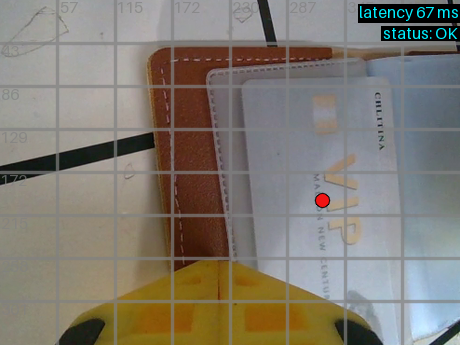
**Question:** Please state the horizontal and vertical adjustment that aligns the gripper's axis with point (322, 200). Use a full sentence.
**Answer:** For a straight-on approach to point (322, 200), shift the end effector 3.1 centimetres right and 1.2 centimetres up.

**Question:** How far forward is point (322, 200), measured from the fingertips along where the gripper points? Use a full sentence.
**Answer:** Moving straight along its axis, the tool tip reaches the level of point (322, 200) after 1.9 centimetres.

